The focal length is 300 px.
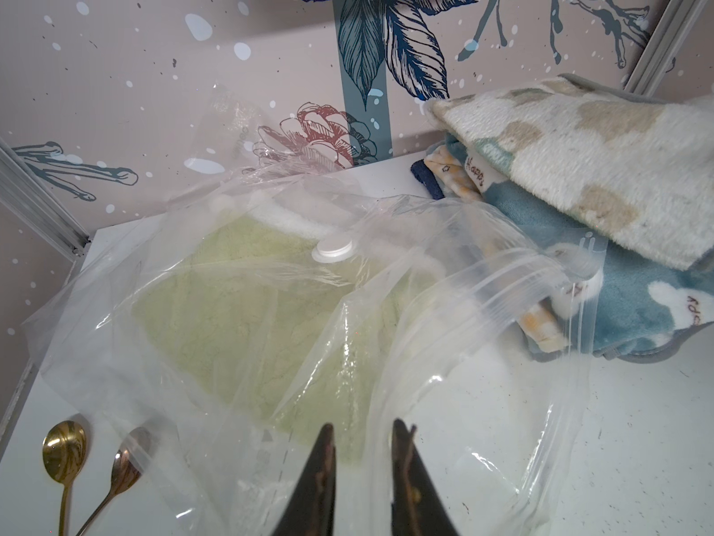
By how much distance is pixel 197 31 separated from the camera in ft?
1.426

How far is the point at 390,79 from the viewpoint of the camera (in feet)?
1.813

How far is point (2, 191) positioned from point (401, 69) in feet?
2.210

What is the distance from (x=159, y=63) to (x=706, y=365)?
780 millimetres

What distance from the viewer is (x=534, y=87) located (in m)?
0.398

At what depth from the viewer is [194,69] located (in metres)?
0.464

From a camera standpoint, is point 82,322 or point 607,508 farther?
point 82,322

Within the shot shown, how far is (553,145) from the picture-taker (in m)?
0.308

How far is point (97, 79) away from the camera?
1.440ft

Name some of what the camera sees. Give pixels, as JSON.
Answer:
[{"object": "green cloth", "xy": [234, 306]}, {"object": "white valve cap", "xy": [333, 248]}]

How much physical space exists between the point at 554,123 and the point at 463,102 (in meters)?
0.110

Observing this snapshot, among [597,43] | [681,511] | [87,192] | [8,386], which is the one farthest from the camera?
[597,43]

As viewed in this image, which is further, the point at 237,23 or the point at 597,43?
the point at 597,43

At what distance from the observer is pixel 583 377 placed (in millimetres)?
323

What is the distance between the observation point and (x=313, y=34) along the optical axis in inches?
18.74

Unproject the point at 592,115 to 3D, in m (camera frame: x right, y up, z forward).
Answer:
(0.252, 0.152, 0.316)

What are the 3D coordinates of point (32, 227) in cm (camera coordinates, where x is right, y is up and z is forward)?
(-54.5, 6.4, 50.8)

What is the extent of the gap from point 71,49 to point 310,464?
0.601 metres
